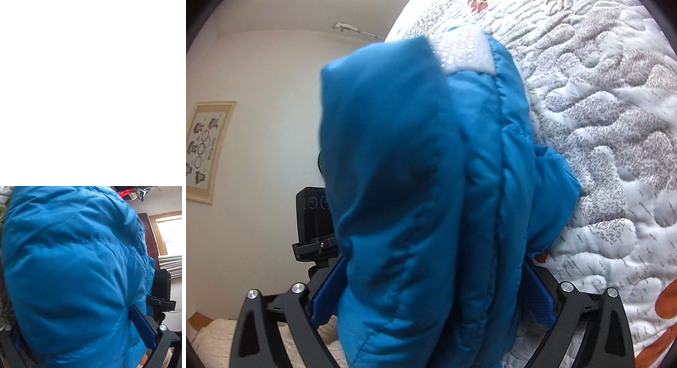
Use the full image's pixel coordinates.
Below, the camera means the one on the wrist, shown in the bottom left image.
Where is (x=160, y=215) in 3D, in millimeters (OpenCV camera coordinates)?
(1620, -1401, 1754)

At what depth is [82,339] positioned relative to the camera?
0.06 metres

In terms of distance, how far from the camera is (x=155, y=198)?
1588mm

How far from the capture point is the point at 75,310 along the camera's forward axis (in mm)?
60

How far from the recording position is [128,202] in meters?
1.91

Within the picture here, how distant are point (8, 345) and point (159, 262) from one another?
2365 millimetres

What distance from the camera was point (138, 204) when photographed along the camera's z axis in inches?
73.02

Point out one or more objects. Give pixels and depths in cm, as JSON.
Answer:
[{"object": "folded blue jacket", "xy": [71, 270], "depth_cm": 5.8}]

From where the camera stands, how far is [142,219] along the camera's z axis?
6.509ft

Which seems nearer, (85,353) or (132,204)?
(85,353)

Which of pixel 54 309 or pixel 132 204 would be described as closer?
pixel 54 309

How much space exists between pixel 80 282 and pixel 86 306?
1.5 centimetres

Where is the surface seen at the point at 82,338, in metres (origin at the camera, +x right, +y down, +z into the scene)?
(-0.005, 0.041, 0.062)

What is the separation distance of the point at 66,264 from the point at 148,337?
8.7 centimetres

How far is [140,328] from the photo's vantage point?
0.280 ft

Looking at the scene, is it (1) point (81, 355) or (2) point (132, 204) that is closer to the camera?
(1) point (81, 355)

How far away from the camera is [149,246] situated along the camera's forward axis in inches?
79.08
